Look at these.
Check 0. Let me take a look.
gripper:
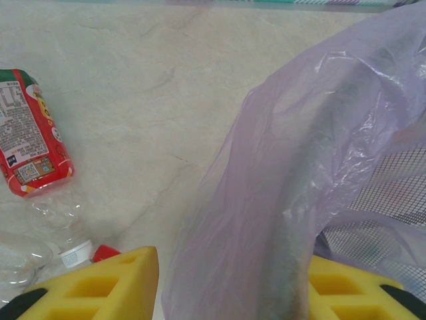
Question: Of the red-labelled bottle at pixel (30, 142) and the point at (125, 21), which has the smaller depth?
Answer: red-labelled bottle at pixel (30, 142)

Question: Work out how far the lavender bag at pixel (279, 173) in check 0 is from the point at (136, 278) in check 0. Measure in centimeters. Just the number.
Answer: 5.0

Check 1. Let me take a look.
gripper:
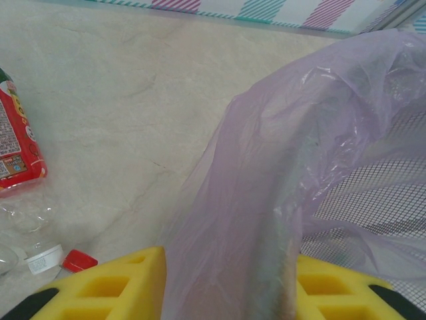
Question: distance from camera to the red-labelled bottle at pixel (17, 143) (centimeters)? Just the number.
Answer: 24.3

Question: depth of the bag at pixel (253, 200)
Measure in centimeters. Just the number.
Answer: 8.1

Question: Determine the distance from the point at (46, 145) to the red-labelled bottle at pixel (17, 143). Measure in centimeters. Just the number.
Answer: 6.4

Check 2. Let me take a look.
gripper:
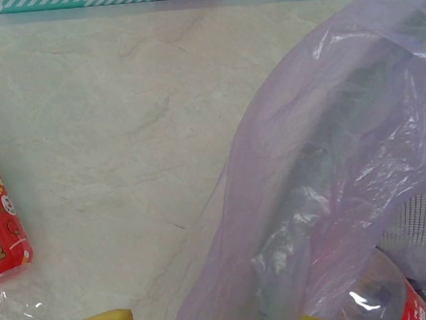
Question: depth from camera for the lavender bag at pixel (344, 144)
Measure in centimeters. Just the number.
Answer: 7.3

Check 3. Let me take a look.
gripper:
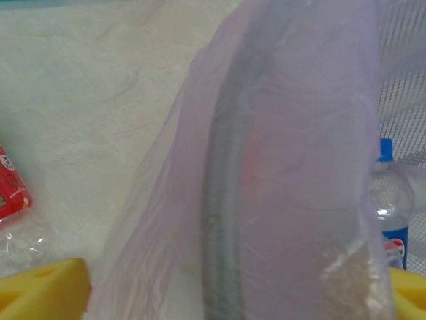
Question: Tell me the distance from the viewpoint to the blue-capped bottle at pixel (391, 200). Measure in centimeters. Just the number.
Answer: 23.8

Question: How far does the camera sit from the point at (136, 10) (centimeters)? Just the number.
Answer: 40.8

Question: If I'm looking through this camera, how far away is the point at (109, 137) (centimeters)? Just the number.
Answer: 33.9

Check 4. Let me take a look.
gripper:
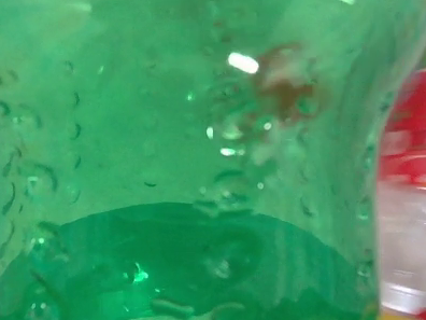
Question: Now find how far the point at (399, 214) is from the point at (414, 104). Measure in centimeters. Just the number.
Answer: 9.0

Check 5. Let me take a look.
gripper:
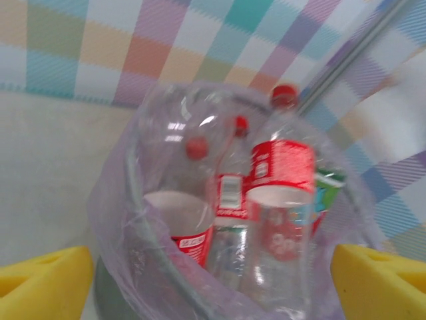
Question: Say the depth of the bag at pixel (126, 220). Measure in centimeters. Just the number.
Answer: 15.4

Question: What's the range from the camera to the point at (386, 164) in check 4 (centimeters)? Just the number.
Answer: 31.2

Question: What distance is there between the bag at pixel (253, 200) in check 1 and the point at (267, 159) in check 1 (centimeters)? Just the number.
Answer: 1.5

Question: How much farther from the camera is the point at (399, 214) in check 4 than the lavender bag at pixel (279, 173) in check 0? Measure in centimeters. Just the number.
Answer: 26.2

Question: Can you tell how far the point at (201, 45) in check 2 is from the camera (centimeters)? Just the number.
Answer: 44.3

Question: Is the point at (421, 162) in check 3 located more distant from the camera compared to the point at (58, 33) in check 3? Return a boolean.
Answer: False

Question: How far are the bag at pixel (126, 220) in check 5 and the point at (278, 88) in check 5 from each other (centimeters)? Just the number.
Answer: 22.1

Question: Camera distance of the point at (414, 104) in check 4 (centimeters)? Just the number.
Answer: 30.3

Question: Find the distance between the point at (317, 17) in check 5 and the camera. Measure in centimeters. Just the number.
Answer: 64.2

